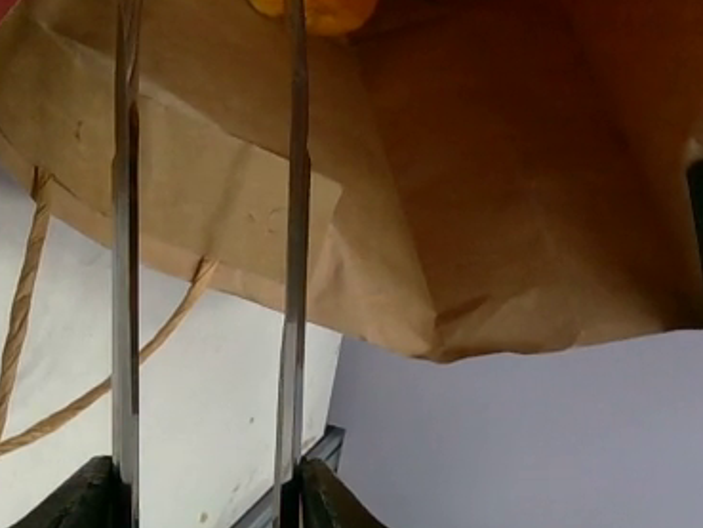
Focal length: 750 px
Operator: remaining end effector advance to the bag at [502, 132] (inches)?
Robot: 9 in
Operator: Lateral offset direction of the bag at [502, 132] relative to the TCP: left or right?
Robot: right
